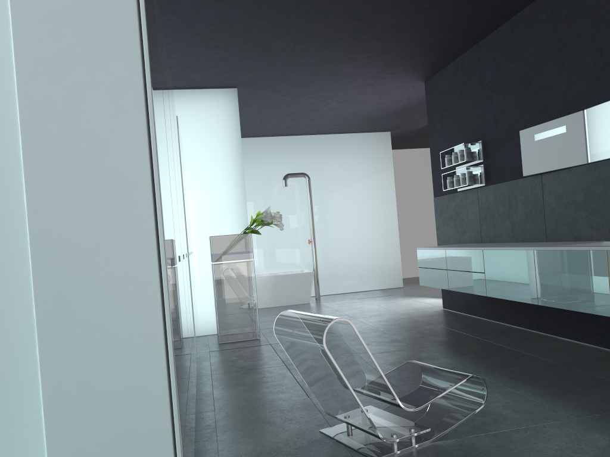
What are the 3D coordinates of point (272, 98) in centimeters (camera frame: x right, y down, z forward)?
(-55, -241, 900)

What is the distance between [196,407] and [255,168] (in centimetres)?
821

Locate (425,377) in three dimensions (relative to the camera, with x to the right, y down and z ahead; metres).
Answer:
(0.84, 0.96, 3.69)

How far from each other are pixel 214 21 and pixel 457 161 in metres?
3.88

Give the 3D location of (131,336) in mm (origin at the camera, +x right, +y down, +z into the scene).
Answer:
(-541, 302, 1650)

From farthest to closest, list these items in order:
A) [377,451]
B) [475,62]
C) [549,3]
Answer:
[475,62] > [549,3] > [377,451]

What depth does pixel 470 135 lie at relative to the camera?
7494mm

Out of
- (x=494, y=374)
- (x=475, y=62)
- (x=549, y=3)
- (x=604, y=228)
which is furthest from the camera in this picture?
(x=475, y=62)

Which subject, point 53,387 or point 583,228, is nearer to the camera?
point 53,387

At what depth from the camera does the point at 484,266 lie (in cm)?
599

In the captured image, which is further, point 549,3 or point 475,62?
point 475,62

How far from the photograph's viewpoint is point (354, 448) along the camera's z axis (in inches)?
129

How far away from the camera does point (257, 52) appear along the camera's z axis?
22.2 feet

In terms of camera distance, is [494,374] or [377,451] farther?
[494,374]

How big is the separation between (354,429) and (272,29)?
4.54 meters

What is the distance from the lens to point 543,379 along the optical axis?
442 cm

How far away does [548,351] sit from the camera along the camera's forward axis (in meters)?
5.37

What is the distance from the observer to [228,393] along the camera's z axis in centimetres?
480

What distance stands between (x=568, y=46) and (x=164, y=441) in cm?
558

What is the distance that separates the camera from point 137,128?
1663mm

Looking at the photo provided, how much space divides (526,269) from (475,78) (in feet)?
10.6

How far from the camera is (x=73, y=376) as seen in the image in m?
1.62

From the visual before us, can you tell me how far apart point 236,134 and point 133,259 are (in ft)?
22.2
